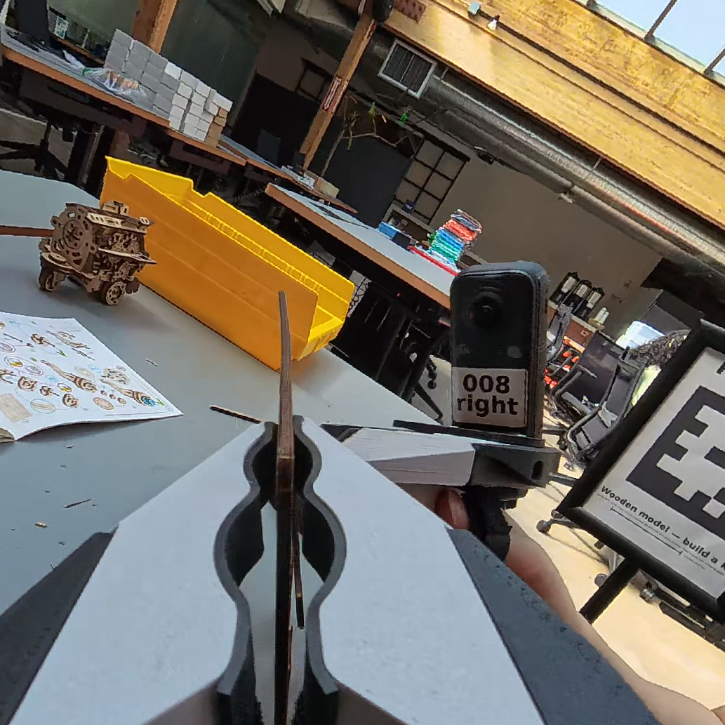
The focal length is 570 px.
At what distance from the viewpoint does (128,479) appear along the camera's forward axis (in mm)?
332

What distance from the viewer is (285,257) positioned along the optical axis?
83.6 cm

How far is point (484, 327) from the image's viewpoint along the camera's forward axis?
300 mm

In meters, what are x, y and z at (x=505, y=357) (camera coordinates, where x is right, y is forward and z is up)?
(0.068, 0.298, -0.002)

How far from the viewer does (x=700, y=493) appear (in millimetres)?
784

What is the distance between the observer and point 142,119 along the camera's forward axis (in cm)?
298.9

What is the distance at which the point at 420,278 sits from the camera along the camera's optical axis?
1.861 meters

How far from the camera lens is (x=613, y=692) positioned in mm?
67

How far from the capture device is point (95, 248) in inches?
19.96

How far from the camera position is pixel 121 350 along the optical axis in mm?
488
